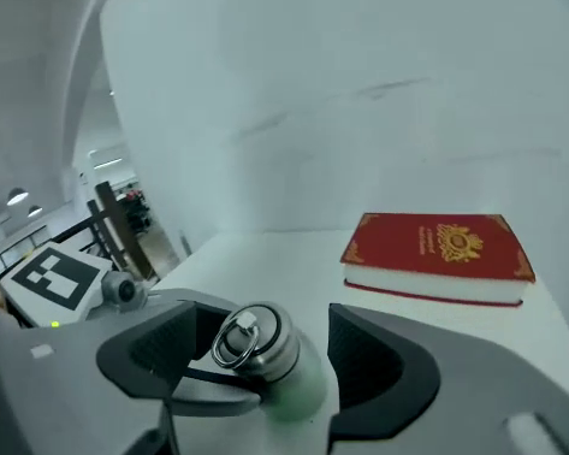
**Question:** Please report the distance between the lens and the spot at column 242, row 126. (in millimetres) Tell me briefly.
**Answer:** Somewhere near 402 mm.

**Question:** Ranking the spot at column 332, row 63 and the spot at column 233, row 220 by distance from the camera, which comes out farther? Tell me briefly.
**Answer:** Probably the spot at column 233, row 220.

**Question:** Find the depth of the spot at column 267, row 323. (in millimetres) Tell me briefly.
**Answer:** It's 110 mm away.

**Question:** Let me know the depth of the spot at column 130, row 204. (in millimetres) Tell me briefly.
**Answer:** Estimated at 3559 mm.

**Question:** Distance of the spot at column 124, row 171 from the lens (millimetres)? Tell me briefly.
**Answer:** Close to 3333 mm.

